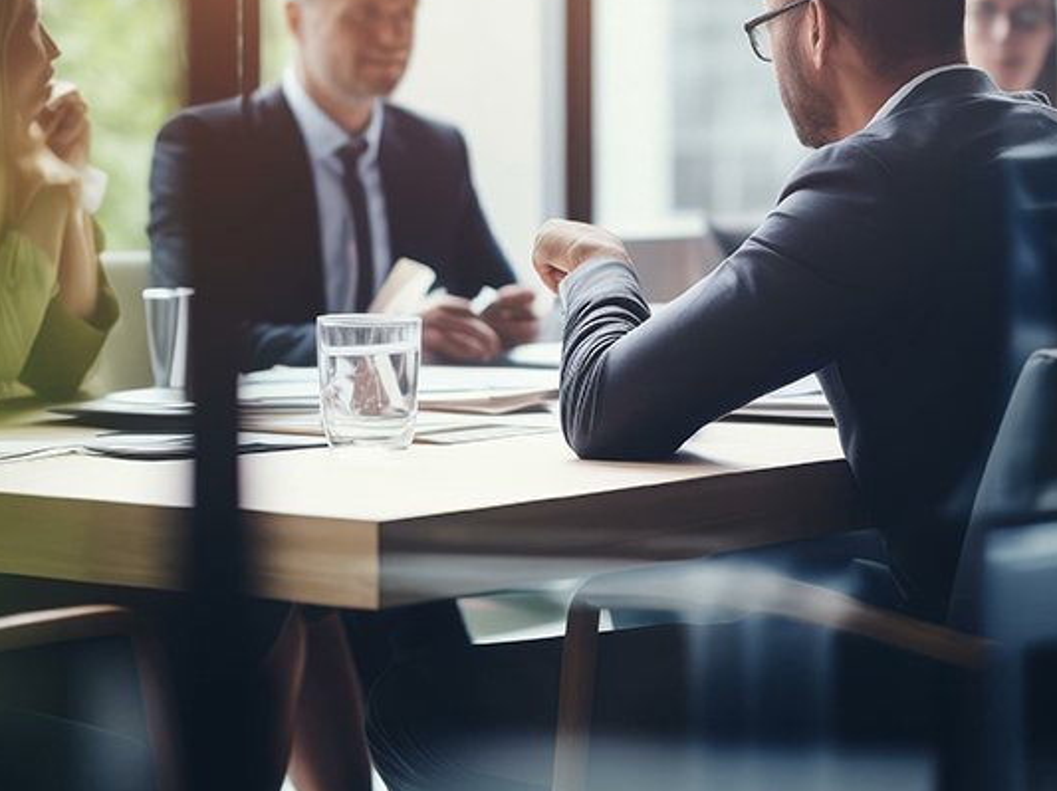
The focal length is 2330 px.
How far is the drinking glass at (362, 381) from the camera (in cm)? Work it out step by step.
Opposite edges: (368, 313), (368, 445)
Real span ≈ 12.9 cm
Span in the image = 445 − 313 = 132 px
Depth = focal length × real span / span in the image = 2330 × 12.9 / 132 = 227.7 cm
